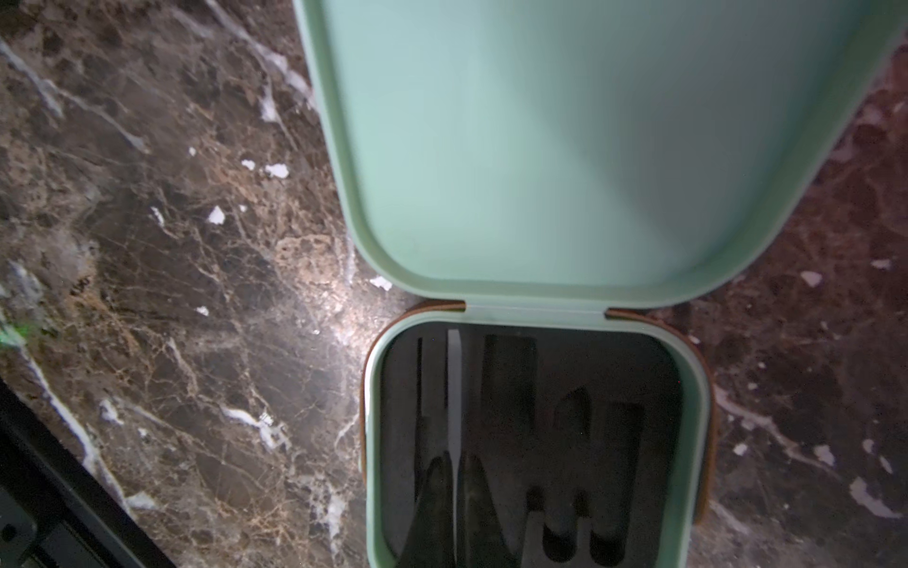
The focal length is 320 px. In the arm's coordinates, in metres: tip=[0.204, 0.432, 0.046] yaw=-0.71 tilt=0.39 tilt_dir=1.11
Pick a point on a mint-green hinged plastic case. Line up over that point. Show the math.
Mint-green hinged plastic case: at (694, 442)
Where the gripper would land: (458, 427)
Offset right in the image ~ 0.084 m
Offset up in the image ~ -0.001 m
Image right, in the arm's axes = (cos(yaw), sin(yaw)) = (cos(-0.71), sin(-0.71)) = (0.758, -0.652)
Image up, in the arm's axes = (-sin(yaw), cos(yaw)) = (0.652, 0.758)
Move = offset right * image right + offset up * image up = 0.084 * (0.758, -0.652) + (-0.001) * (0.652, 0.758) = (0.063, -0.056) m
Goal = tip + move = (0.204, 0.432) + (0.063, -0.056) = (0.267, 0.376) m
Length of the move = sqrt(0.063**2 + (-0.056)**2) = 0.084 m
Lined up to begin with (within 0.02 m)? 0.084 >= 0.02, so no
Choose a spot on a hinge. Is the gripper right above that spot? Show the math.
Hinge: at (535, 310)
Where the gripper would land: (458, 427)
Offset right in the image ~ 0.027 m
Offset up in the image ~ 0.043 m
Image right, in the arm's axes = (cos(yaw), sin(yaw)) = (cos(-0.71), sin(-0.71)) = (0.758, -0.652)
Image up, in the arm's axes = (-sin(yaw), cos(yaw)) = (0.652, 0.758)
Move = offset right * image right + offset up * image up = 0.027 * (0.758, -0.652) + 0.043 * (0.652, 0.758) = (0.049, 0.015) m
Goal = tip + move = (0.204, 0.432) + (0.049, 0.015) = (0.253, 0.447) m
Length of the move = sqrt(0.049**2 + 0.015**2) = 0.051 m
Lined up (within 0.02 m)? 0.051 >= 0.02, so no
